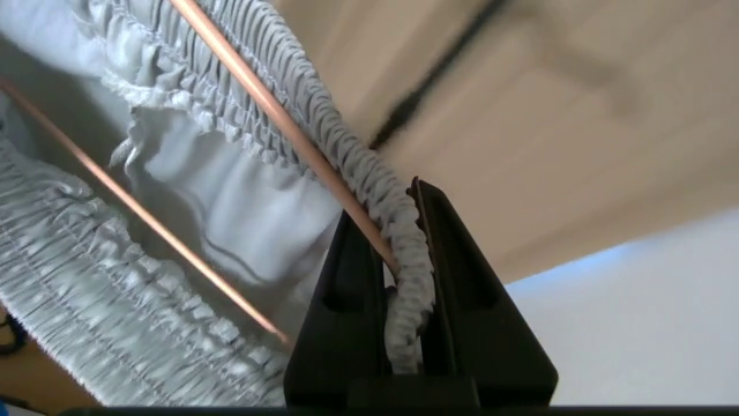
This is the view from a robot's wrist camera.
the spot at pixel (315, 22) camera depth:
0.65 m
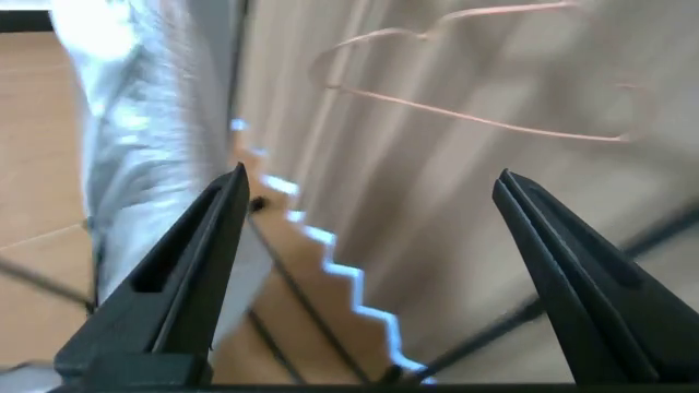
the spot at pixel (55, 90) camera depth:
1.46 m
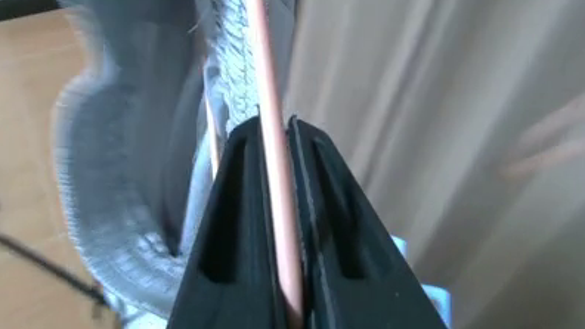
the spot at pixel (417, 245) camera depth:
1.15 m
